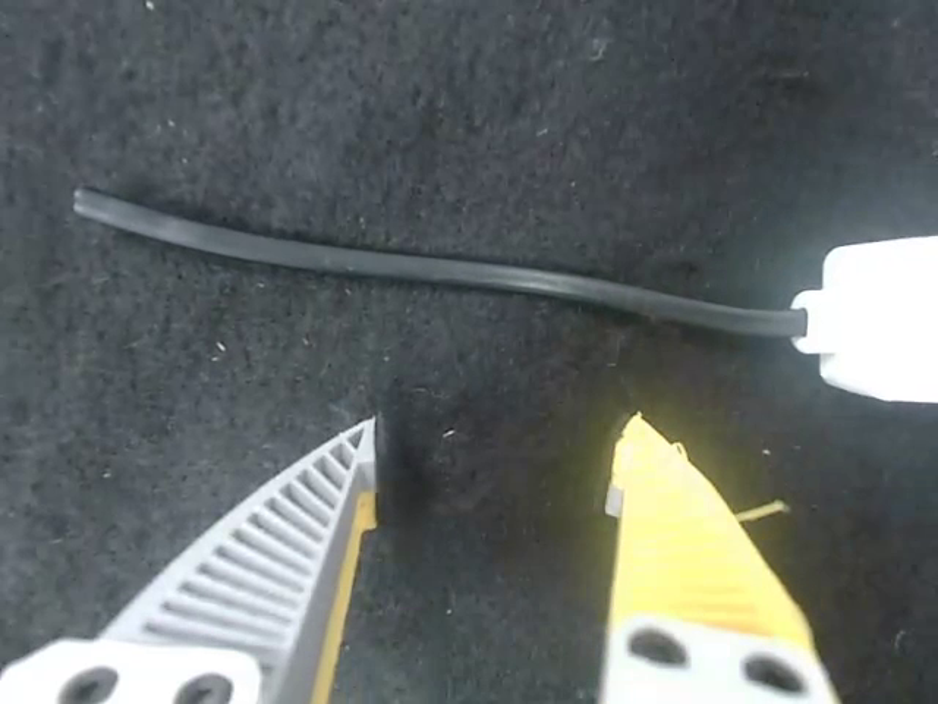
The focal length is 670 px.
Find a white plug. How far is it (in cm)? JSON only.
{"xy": [874, 308], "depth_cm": 11.3}
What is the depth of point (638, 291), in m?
0.128
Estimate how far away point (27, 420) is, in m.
0.123
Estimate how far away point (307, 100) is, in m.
0.123
